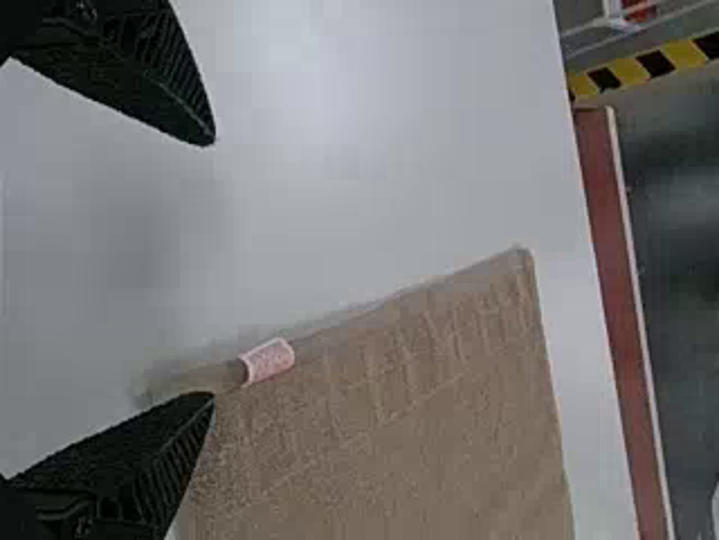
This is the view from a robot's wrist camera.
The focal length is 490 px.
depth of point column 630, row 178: 9 feet
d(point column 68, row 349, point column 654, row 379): 11 feet
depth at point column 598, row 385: 2 feet
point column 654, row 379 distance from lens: 10 feet
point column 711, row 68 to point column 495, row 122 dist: 7 feet
